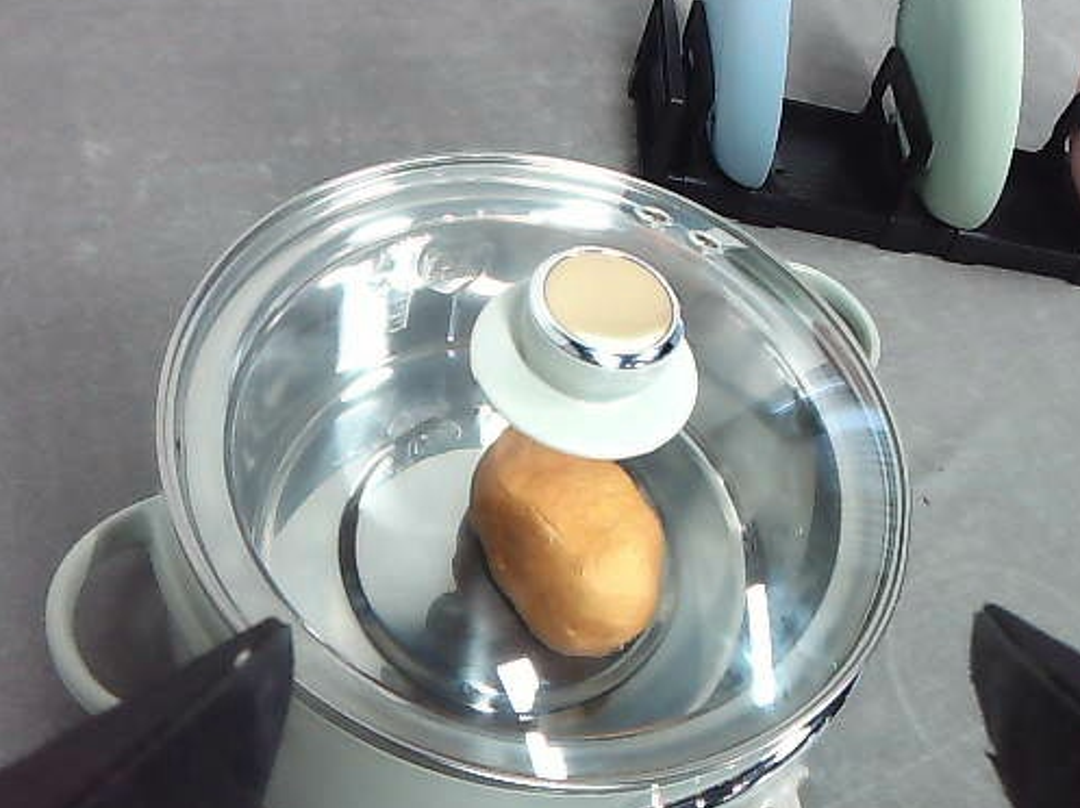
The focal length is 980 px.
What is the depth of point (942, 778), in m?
0.442
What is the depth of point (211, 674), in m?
0.107
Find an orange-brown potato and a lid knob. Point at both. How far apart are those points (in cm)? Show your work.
Orange-brown potato: at (570, 544), depth ≈ 34.7 cm
Lid knob: at (603, 326), depth ≈ 27.8 cm
Offset in the image plane ≈ 7.3 cm
Depth offset = 34.7 - 27.8 = 6.9 cm
Total distance = √(offset in the image plane² + depth offset²) = √(7.3² + 6.9²) = 10.0 cm
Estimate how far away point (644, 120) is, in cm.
65.1
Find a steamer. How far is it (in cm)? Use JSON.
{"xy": [66, 600], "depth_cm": 26.6}
